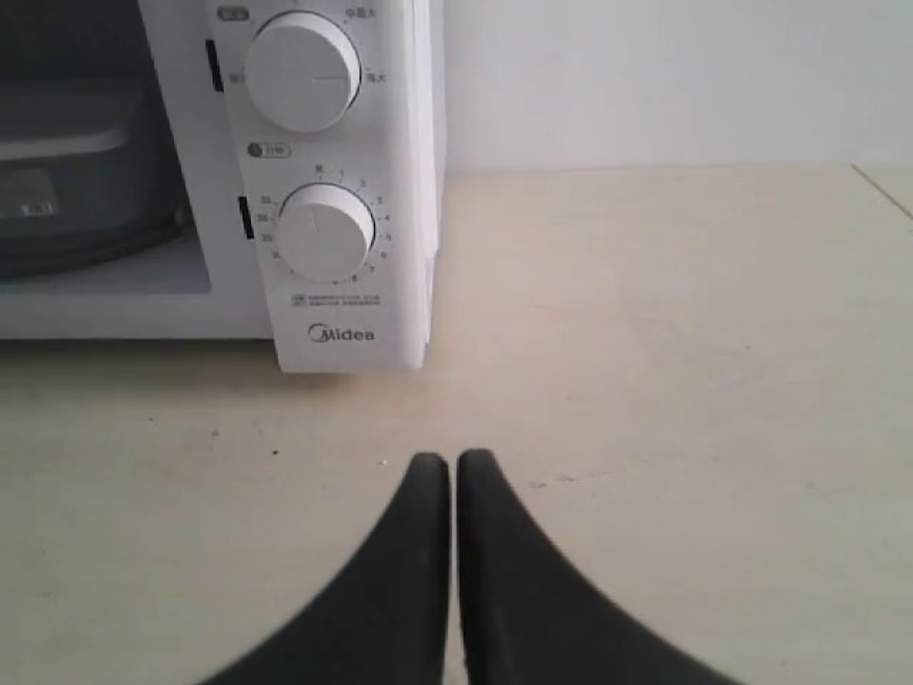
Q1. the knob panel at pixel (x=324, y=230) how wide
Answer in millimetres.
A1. 44 millimetres or so.

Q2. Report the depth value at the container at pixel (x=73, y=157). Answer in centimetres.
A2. About 41.7 centimetres from the camera.

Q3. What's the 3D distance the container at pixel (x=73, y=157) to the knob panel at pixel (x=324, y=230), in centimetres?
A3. Just about 19.4 centimetres.

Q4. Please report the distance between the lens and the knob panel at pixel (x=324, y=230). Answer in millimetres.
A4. Its depth is about 327 millimetres.

